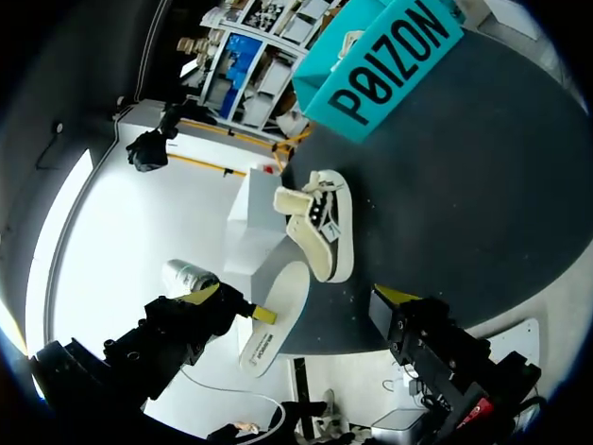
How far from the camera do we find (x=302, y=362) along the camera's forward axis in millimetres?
1552

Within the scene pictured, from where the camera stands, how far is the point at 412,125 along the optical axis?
0.954ft

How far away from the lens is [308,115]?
0.35 metres

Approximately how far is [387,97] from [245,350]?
55.5 centimetres

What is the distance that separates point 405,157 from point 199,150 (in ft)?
8.24

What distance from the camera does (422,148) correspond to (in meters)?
0.27

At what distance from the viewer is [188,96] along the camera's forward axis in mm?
2139

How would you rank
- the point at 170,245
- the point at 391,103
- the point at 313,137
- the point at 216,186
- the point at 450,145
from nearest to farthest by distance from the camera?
the point at 450,145
the point at 391,103
the point at 313,137
the point at 170,245
the point at 216,186

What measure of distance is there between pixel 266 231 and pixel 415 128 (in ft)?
1.66

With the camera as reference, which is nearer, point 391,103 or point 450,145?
point 450,145

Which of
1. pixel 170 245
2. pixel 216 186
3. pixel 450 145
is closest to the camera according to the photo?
pixel 450 145

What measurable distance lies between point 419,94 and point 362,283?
1.269ft

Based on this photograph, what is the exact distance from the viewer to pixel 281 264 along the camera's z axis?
653mm

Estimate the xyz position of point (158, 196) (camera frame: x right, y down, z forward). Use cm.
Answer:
(-144.2, -26.0, 170.6)

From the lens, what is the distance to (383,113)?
343 mm

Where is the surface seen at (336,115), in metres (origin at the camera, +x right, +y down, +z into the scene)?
(0.080, -0.213, 0.353)

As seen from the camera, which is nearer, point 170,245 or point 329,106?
point 329,106

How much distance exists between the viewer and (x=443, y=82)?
0.22 meters

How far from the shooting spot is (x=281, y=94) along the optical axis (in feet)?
7.26

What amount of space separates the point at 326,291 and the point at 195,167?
2255 millimetres

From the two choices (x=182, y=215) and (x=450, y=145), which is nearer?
(x=450, y=145)

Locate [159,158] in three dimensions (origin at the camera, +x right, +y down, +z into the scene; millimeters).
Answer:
(-1128, -520, 1290)

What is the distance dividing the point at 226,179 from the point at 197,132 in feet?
2.44
